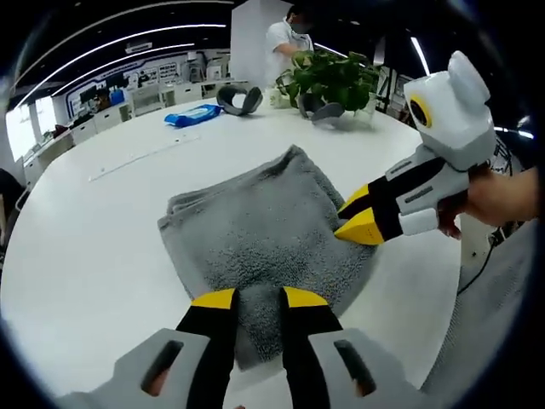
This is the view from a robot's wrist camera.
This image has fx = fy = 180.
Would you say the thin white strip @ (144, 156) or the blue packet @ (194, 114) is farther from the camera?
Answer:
The blue packet
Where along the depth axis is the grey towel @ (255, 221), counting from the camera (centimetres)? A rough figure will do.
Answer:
Around 16cm
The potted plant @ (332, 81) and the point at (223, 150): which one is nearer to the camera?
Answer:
The point at (223, 150)
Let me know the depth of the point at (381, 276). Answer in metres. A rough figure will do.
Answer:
Around 0.15m
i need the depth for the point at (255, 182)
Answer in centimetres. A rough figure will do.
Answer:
Around 19cm
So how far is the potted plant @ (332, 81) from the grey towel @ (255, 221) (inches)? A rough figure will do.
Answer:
Around 22in
